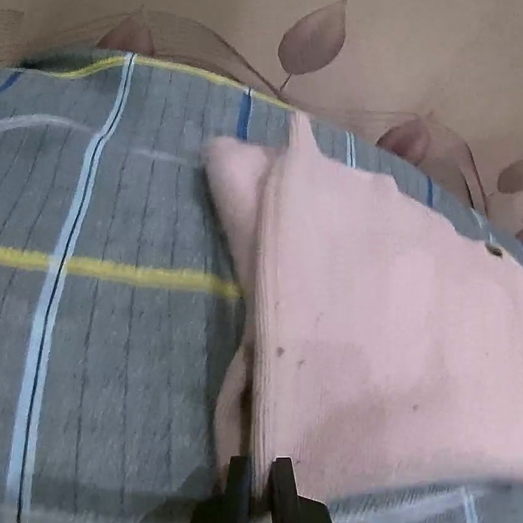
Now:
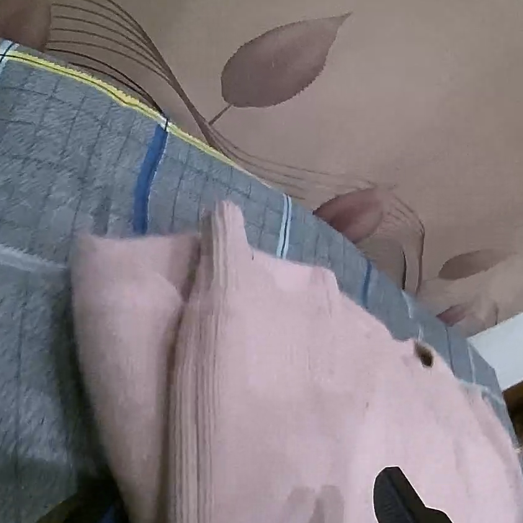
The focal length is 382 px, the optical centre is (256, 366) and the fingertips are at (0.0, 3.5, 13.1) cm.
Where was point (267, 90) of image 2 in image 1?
[312, 60]
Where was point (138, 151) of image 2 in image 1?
[234, 108]
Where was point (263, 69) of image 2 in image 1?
[306, 46]
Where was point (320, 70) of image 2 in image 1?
[344, 39]
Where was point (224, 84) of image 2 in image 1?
[282, 61]
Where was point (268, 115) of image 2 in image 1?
[319, 76]
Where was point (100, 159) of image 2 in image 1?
[210, 114]
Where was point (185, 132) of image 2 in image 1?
[264, 95]
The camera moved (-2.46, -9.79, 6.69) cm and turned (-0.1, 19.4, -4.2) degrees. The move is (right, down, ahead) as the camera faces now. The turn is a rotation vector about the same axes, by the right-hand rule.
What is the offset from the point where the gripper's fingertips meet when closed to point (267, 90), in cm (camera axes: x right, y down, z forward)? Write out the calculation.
Same point in image 1: (312, 60)
Lens distortion: too large to triangulate
Estimated depth ~ 19.2 cm
Right of the camera ~ 0.6 cm
Down from the camera ~ -17.2 cm
Offset = (right, down, depth) - fingertips = (0.6, -17.2, 19.2) - (0.0, 3.5, 13.1) = (0.6, -20.7, 6.1) cm
If I closed now, would that point be between the fingertips? no
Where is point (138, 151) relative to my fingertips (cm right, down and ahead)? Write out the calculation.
Same point in image 1: (234, 108)
Lens distortion: too large to triangulate
Estimated depth ~ 16.8 cm
Right of the camera ~ -6.1 cm
Down from the camera ~ -11.2 cm
Offset = (right, down, depth) - fingertips = (-6.1, -11.2, 16.8) - (0.0, 3.5, 13.1) = (-6.1, -14.7, 3.7) cm
If I closed now, would that point be between the fingertips? no
